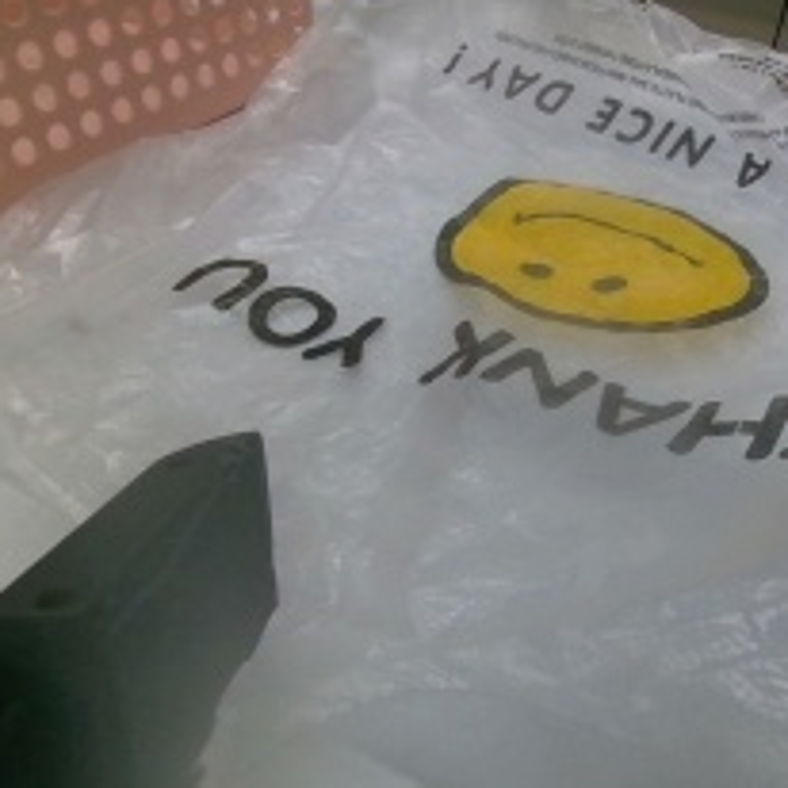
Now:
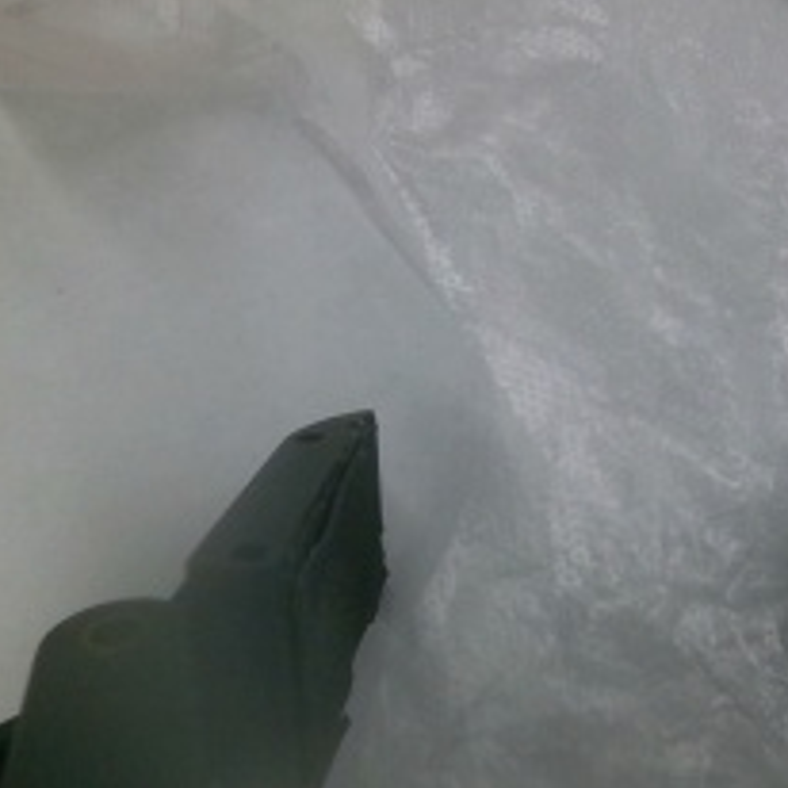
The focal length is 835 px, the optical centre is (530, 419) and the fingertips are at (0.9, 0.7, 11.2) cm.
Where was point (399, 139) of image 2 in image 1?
[37, 450]
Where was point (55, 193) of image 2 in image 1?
out of view
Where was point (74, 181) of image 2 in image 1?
out of view
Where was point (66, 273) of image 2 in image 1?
out of view
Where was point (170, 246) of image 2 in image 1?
out of view
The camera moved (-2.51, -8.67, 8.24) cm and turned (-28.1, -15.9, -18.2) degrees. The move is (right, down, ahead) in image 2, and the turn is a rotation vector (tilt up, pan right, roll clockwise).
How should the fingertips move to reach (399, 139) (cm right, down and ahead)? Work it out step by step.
Same point in image 1: (37, 450)
Lens distortion: small
With the camera's turn undone = (37, 450) rotated by (28.1, 15.9, 18.2) degrees = (346, -93)
Parallax in y = -93 - 139 = -232 px
Pixels from centre = -93 - 419 = -512 px
Depth = (focal length * move down - pixels from centre * move ahead) / parallax = (835 * (-8.67) - (-512) * 8.24) / (-232) = (-7239.45 - (-4218.88)) / (-232) = -3020.57 / (-232) = 13.0 cm
Right of the camera = (x - centre x) * depth / focal length = (399 - 530) * 13.0 / 835 = -2.0 cm
Down from the camera = (y - centre y) * depth / focal length = (139 - 419) * 13.0 / 835 = -4.4 cm
From the fingertips = (right, down, depth) - fingertips = (-2.0, -4.4, 13.0) - (0.9, 0.7, 11.2) = (-2.9, -5.1, 1.8) cm
Between the fingers? no
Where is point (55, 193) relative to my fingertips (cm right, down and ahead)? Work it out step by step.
Same point in image 1: out of view, so can't triangulate
Depth ≈ 13.7 cm
Right of the camera = (x - centre x) * depth / focal length = (55 - 530) * 13.7 / 835 = -7.8 cm
Down from the camera = (y - centre y) * depth / focal length = (193 - 419) * 13.7 / 835 = -3.7 cm
From the fingertips = (right, down, depth) - fingertips = (-7.8, -3.7, 13.7) - (0.9, 0.7, 11.2) = (-8.7, -4.4, 2.5) cm
Between the fingers? no
